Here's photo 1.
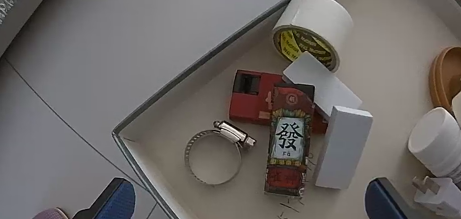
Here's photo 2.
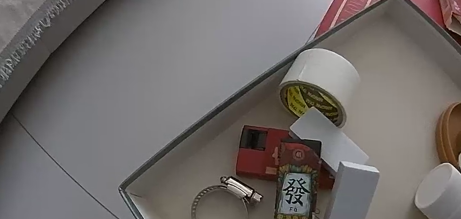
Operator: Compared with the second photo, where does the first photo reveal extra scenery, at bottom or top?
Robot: Bottom.
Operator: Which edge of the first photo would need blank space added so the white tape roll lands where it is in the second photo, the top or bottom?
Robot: Top.
